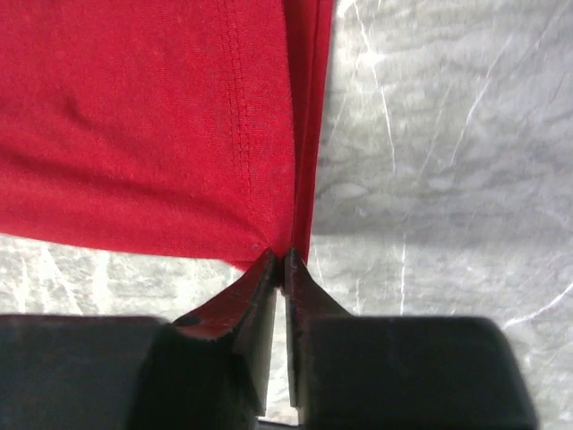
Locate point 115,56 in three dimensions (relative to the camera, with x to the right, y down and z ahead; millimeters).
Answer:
(-74, -64, 144)

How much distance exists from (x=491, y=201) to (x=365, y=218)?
2.13 inches

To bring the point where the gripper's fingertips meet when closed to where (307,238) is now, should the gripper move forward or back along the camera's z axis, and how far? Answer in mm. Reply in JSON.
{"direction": "forward", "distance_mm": 19}

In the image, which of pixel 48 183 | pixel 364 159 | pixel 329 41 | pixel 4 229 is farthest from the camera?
pixel 4 229

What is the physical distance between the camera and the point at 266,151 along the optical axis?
151 millimetres

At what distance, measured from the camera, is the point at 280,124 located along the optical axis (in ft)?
0.477

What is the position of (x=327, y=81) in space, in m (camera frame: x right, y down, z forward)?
(0.013, -0.052, 0.139)

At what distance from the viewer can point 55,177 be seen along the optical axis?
173 mm

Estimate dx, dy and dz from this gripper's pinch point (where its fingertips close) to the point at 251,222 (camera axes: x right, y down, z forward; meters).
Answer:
(-0.015, -0.014, 0.020)

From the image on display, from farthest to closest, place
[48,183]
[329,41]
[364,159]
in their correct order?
1. [48,183]
2. [364,159]
3. [329,41]

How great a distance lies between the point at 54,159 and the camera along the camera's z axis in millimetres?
171

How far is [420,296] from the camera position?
0.596ft

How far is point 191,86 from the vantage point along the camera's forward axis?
0.144 metres

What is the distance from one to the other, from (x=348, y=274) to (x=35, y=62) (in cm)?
17.4

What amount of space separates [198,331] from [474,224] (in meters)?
0.135

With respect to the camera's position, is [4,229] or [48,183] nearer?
[48,183]

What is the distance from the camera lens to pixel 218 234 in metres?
0.174

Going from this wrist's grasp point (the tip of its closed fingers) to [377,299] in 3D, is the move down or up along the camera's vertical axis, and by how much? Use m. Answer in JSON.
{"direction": "down", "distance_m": 0.028}

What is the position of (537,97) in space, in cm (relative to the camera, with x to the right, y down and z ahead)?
(9.1, -4.3, 12.9)

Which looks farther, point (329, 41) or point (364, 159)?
point (364, 159)

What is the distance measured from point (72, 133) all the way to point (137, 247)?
0.064 meters

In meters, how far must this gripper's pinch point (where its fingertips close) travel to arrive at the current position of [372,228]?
0.048

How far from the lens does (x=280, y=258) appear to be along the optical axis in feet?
0.545

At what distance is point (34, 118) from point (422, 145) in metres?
0.175

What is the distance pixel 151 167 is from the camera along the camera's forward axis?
165 mm

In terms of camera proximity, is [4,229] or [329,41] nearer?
[329,41]
